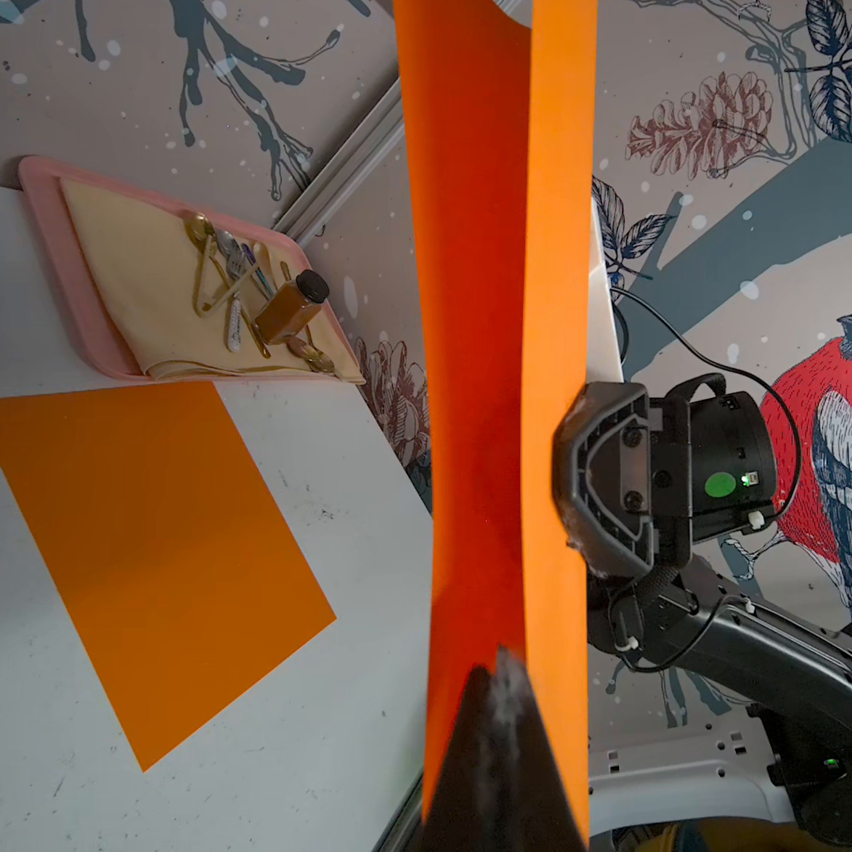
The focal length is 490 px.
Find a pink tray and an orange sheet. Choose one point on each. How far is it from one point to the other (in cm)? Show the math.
Pink tray: at (99, 341), depth ~ 48.1 cm
Orange sheet: at (192, 595), depth ~ 43.3 cm
Difference across the image ~ 24.8 cm
Depth difference = 48.1 - 43.3 = 4.8 cm
Total distance = sqrt(difference across the image**2 + depth difference**2) = sqrt(24.8**2 + 4.8**2) = 25.3 cm
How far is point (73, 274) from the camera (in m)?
0.496
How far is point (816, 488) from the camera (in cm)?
62.3
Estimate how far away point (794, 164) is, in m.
0.583
